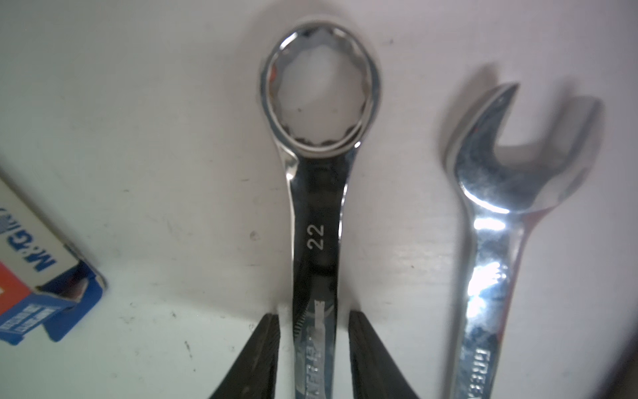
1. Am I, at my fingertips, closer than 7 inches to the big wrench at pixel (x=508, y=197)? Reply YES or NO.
YES
